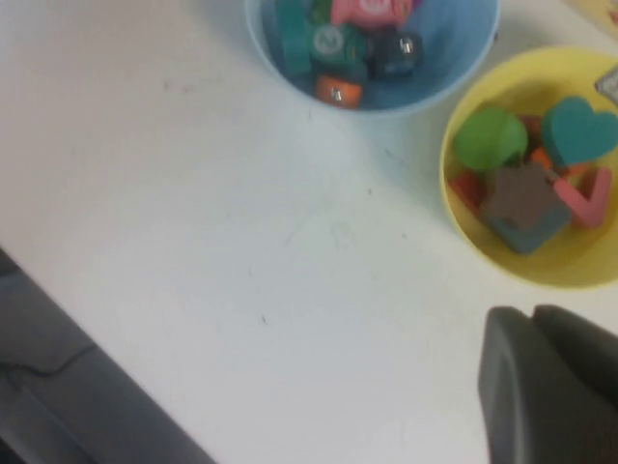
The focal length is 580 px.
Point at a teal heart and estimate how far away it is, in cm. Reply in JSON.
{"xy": [579, 130], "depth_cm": 29.1}
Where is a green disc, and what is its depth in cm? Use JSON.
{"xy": [491, 138], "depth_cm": 30.0}
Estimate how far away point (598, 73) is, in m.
0.296
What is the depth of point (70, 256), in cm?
32.5
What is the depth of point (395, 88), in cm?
31.6
